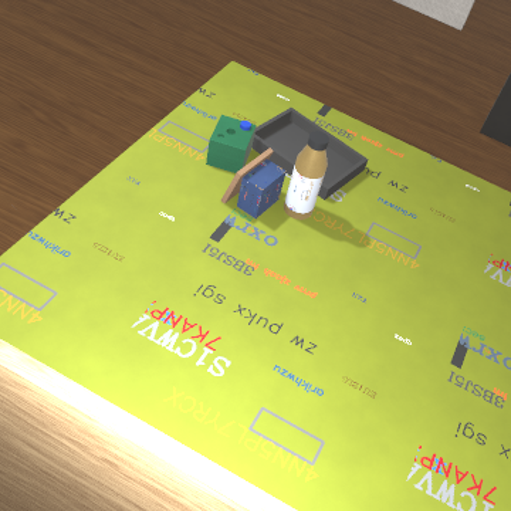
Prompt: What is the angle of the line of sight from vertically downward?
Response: Approximately 42°

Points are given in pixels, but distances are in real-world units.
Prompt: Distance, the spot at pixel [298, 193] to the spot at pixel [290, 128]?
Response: Approximately 23.1 centimetres

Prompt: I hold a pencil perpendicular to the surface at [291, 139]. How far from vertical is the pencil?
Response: Approximately 0°

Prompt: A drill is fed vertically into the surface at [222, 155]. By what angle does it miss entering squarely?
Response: Approximately 90°

